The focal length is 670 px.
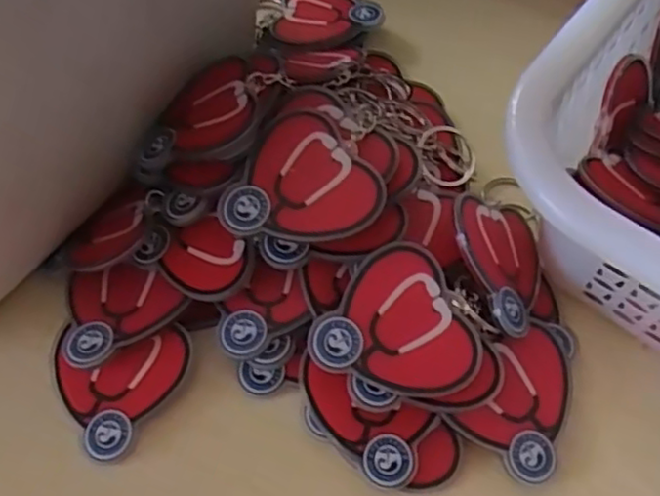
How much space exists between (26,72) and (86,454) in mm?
129

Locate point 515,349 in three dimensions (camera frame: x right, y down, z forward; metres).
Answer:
(0.067, 0.037, 0.244)

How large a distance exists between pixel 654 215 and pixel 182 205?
0.582ft

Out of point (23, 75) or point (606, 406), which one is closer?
point (23, 75)

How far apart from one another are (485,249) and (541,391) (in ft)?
0.178

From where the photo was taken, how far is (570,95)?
23.5 centimetres

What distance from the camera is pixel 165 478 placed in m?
0.232

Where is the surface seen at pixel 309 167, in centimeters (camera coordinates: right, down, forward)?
(-0.7, -2.9, 23.9)

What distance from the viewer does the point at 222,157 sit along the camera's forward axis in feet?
0.798

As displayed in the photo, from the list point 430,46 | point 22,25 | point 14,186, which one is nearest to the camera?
point 22,25

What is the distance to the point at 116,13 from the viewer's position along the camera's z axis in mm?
202

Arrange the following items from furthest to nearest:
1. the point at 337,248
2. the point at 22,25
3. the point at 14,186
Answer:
the point at 337,248, the point at 14,186, the point at 22,25

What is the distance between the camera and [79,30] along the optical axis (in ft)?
0.638

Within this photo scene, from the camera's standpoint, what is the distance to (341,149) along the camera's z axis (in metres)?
0.240

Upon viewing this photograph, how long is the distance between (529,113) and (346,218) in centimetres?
6.9

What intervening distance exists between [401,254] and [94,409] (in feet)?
0.401

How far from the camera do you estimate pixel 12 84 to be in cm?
18.4

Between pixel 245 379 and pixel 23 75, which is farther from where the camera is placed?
pixel 245 379

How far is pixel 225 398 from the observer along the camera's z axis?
244 mm

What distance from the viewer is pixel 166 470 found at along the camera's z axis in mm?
234

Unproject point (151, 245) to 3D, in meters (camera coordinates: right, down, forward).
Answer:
(-0.068, -0.001, 0.257)

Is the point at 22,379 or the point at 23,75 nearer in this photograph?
the point at 23,75
